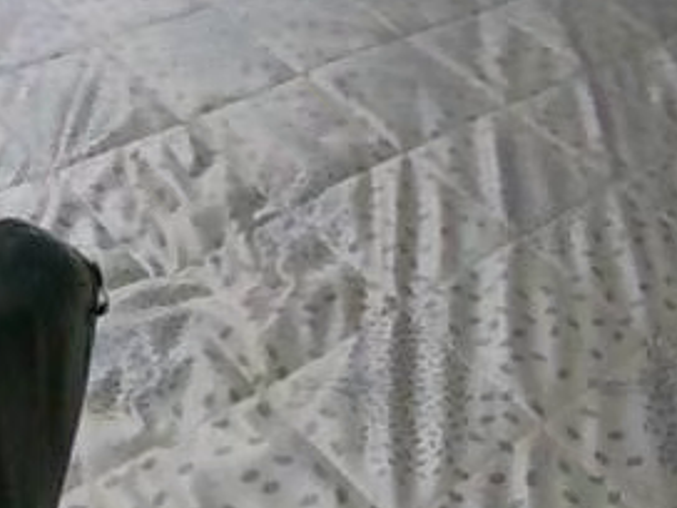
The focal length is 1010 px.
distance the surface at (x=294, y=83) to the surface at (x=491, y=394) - 27 cm
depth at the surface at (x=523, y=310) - 57 cm
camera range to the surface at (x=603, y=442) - 51 cm
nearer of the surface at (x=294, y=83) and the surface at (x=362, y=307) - The surface at (x=362, y=307)
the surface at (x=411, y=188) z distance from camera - 62 cm
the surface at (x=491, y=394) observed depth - 52 cm
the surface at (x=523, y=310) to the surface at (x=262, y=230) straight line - 15 cm
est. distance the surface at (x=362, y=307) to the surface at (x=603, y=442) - 14 cm
